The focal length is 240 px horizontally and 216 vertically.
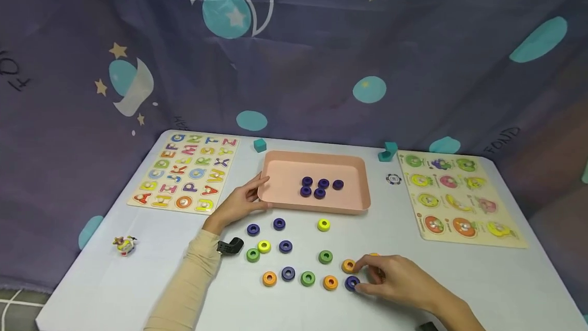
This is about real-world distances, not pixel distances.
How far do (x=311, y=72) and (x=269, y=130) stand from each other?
0.239 m

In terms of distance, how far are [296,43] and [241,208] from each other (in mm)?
397

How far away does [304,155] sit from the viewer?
699mm

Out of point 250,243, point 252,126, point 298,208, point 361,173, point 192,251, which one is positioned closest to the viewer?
point 192,251

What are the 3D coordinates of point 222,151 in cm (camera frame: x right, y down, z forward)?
(-21.4, -4.5, 70.7)

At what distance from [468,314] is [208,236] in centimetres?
44.5

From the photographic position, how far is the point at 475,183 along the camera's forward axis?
67.6cm

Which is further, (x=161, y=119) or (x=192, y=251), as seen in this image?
(x=161, y=119)

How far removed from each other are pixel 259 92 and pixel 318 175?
28.4cm

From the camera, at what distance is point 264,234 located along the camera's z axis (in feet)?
1.796

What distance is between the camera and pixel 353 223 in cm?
57.9

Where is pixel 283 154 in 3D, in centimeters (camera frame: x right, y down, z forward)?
(-3.1, -3.3, 69.8)

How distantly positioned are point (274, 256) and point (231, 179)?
0.256 meters

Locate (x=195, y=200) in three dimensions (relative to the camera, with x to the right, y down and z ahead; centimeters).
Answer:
(-24.6, 9.7, 58.7)

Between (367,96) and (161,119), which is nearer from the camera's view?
(367,96)

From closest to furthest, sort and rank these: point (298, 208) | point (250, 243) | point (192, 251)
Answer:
point (192, 251) < point (250, 243) < point (298, 208)

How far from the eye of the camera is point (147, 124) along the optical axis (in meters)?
0.679

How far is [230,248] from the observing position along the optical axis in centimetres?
48.5

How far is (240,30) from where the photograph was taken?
498 mm

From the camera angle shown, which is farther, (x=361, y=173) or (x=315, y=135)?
(x=315, y=135)

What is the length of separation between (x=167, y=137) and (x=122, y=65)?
244 mm

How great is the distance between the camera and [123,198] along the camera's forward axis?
0.577 metres

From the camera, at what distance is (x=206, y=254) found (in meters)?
0.442
